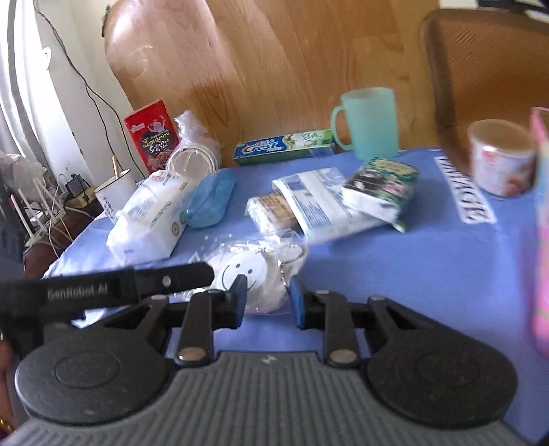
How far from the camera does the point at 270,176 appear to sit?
1.344 feet

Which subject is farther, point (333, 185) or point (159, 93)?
point (159, 93)

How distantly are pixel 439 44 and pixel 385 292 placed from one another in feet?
1.267

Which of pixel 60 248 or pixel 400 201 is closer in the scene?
pixel 400 201

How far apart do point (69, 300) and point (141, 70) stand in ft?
2.081

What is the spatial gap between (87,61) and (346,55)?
760mm

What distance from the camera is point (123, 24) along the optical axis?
430 mm

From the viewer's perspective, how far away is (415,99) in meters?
0.352

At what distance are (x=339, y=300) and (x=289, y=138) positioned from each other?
1.329ft

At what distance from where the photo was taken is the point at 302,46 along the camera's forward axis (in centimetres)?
37.8

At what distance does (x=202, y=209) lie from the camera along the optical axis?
32.5cm

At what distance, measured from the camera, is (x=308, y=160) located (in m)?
0.418

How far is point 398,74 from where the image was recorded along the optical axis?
344 mm

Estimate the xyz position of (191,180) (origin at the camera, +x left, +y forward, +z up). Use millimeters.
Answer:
(116, 379, 60)

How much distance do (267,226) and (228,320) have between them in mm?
170

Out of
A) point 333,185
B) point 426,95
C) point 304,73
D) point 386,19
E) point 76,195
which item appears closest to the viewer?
point 333,185

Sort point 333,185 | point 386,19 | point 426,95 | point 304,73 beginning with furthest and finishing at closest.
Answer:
point 304,73 → point 426,95 → point 386,19 → point 333,185

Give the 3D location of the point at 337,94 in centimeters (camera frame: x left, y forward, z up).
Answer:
(-12.8, 41.3, 22.7)

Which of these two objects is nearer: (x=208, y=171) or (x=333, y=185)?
(x=333, y=185)

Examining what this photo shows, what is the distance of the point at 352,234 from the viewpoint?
8.61 inches

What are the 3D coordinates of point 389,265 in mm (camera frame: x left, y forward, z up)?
(-96, 181, -36)

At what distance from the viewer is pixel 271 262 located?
0.442 feet

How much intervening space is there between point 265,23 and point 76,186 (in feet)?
2.226
